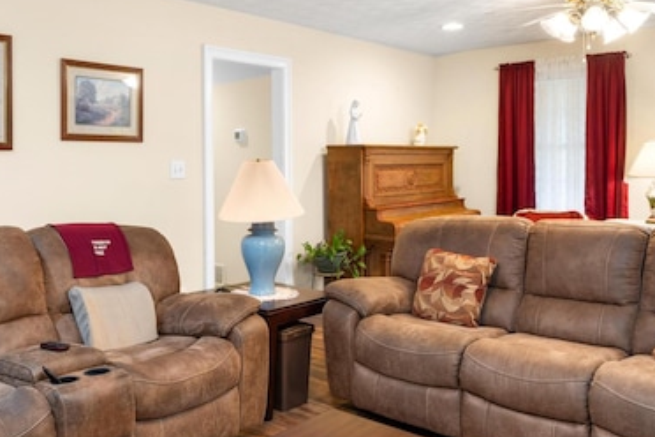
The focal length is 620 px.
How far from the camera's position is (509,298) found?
3.40m

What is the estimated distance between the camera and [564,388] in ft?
8.82

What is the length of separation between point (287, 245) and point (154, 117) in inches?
65.7

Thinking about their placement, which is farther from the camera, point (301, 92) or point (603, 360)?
point (301, 92)

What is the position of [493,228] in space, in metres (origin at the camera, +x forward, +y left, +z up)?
(3.54, -0.91, -0.04)

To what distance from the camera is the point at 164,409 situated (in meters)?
2.56

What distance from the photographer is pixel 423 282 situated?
3486mm

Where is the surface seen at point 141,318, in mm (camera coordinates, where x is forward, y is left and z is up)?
(3032, 919, -487)

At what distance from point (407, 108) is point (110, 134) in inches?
136

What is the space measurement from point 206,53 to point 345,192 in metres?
1.74

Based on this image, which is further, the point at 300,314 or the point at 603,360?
the point at 300,314

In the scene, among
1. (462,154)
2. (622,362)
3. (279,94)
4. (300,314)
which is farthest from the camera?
(462,154)

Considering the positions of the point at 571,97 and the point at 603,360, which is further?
the point at 571,97

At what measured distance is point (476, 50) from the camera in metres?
6.37

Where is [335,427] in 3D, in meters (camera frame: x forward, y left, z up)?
(2.19, -0.02, -0.70)

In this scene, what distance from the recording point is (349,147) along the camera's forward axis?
206 inches

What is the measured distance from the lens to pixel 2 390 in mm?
2318

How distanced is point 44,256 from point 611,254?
2742 millimetres

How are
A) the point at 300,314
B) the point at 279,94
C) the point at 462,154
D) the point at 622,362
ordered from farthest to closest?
1. the point at 462,154
2. the point at 279,94
3. the point at 300,314
4. the point at 622,362

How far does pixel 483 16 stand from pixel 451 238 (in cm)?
213

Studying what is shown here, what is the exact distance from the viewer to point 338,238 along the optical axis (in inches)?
208

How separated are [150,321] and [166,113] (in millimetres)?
1578

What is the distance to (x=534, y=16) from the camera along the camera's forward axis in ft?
16.2
